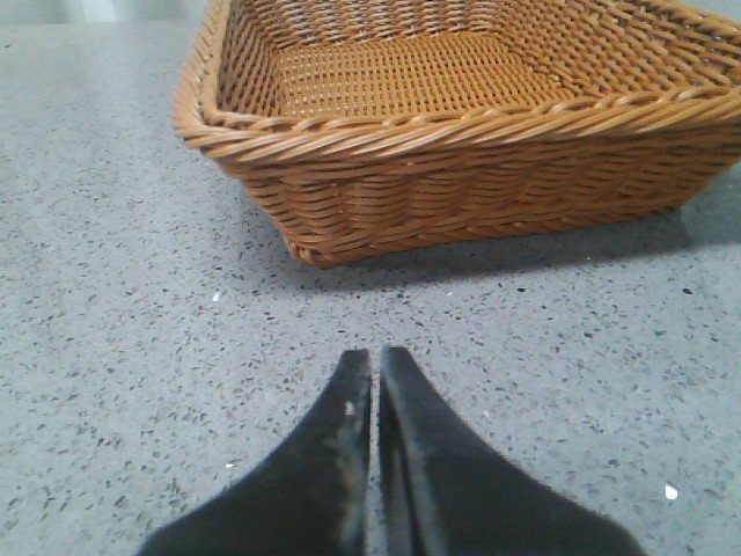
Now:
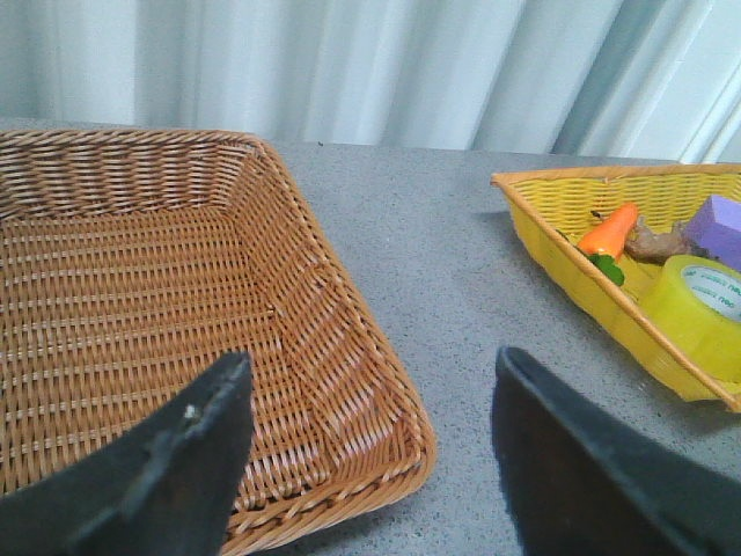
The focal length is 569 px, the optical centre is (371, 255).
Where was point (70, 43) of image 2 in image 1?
out of view
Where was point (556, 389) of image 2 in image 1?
on the gripper
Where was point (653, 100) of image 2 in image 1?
out of view
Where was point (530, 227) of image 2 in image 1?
out of view
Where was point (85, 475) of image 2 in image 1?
on the gripper
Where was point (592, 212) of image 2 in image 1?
out of view
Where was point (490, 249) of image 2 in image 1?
out of view
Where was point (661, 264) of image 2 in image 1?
out of view
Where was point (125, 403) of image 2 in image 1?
hidden
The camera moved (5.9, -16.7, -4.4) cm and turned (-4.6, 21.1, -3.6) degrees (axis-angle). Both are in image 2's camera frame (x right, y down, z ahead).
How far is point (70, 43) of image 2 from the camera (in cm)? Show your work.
In image 1: out of view, so can't triangulate
Depth by eye ≈ 55.5 cm
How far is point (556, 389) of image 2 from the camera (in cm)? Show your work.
In image 1: it moves with the camera, so can't triangulate
Depth by eye ≈ 9.3 cm
